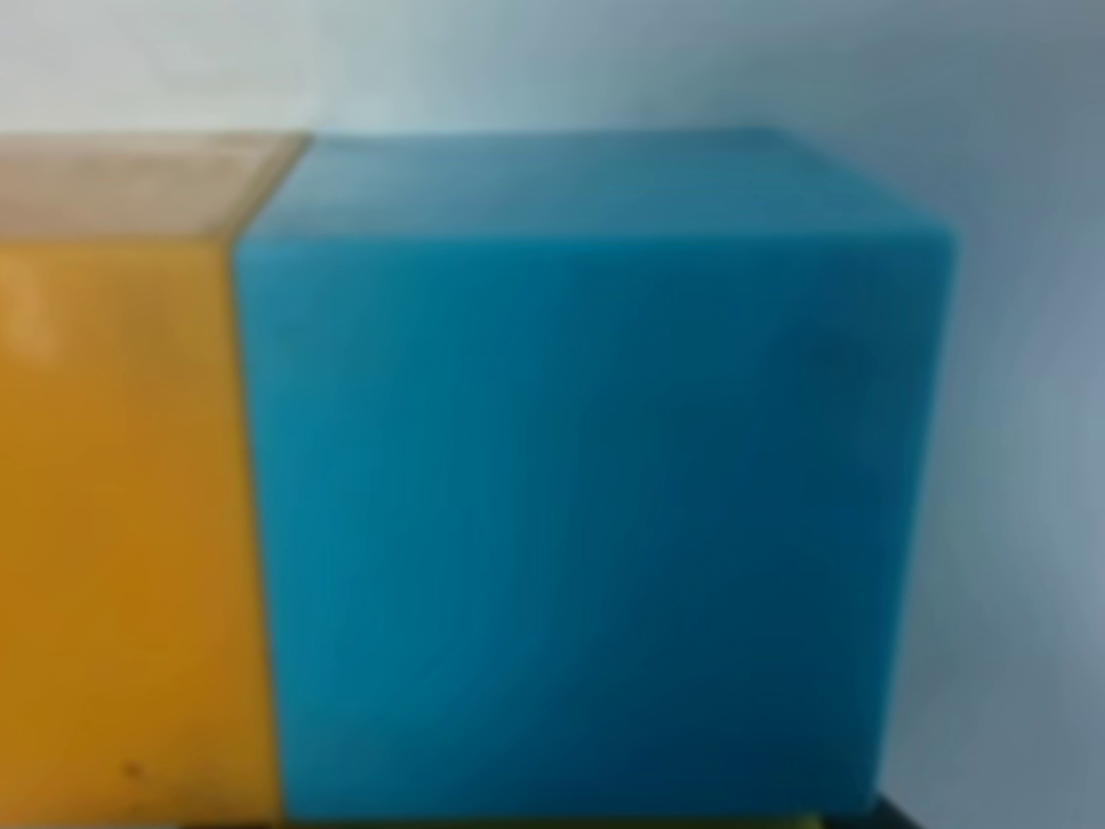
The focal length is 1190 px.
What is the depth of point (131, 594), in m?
0.077
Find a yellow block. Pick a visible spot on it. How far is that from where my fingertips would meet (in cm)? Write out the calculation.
Where the fingertips would meet: pixel (514, 788), depth ≈ 12.0 cm
Yellow block: pixel (52, 657), depth ≈ 7.9 cm
Ahead = object depth − fingertip depth = 7.9 − 12.0 = -4.1 cm
Right of the fingertips ≈ -3.2 cm
Down from the fingertips ≈ -1.9 cm
Distance = √(ahead² + right² + down²) = √((-4.1)² + (-3.2)² + (-1.9)²) = 5.5 cm
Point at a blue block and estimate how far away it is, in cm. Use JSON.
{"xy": [588, 390], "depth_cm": 7.2}
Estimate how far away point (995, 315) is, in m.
0.113
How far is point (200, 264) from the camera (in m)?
0.069
